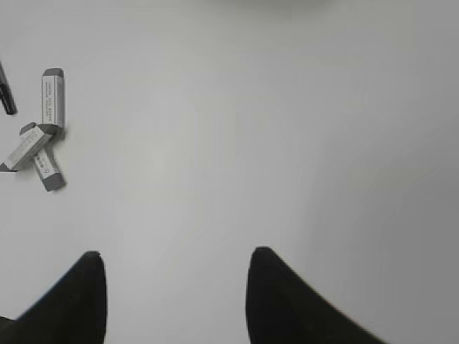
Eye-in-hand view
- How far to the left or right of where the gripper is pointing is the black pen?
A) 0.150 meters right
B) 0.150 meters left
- B
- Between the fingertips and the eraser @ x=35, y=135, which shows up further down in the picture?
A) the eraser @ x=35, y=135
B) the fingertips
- B
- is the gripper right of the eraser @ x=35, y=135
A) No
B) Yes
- B
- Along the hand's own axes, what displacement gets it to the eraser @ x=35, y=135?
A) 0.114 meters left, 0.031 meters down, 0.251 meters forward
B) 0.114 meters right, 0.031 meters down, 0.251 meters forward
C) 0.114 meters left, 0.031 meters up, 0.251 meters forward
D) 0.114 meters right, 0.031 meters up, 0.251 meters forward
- A
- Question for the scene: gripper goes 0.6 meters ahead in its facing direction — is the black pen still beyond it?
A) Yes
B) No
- B
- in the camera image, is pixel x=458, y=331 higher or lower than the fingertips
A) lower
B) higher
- A
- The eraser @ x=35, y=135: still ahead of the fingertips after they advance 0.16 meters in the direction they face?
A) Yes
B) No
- A
